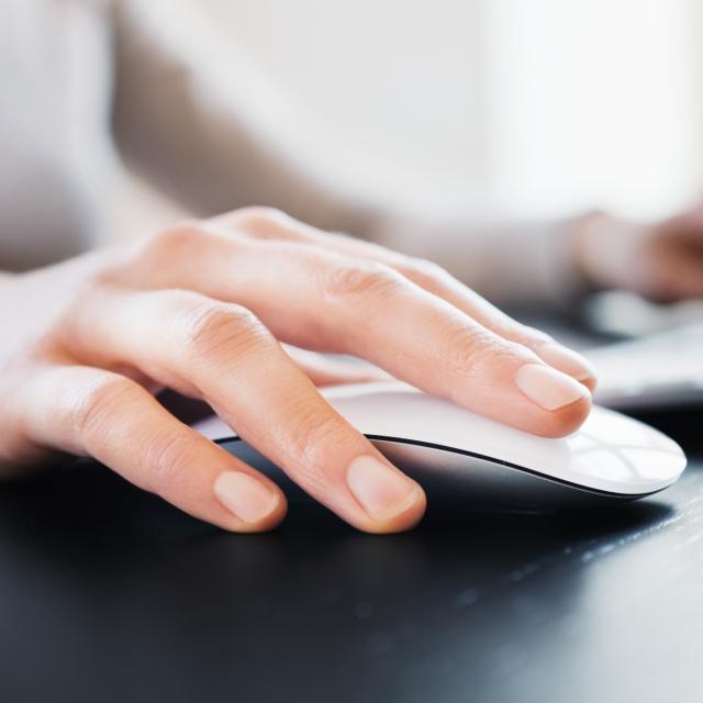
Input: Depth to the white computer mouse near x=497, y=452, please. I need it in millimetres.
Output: approx. 262 mm
